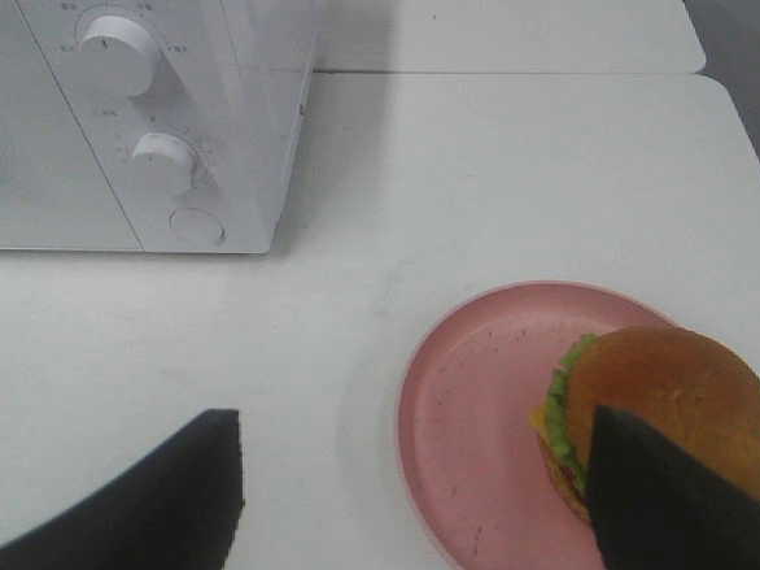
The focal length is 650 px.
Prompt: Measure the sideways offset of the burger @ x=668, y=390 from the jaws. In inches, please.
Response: 4.8 inches to the right

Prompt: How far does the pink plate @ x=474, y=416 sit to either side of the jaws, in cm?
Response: 4.3 centimeters to the right

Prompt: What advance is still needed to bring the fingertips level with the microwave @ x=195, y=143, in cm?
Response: 30.1 centimeters

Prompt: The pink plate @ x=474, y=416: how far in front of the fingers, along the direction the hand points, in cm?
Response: 25.3 centimeters

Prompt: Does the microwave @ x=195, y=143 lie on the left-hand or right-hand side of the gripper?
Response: Left

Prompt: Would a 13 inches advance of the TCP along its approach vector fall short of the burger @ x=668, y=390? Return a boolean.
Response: False

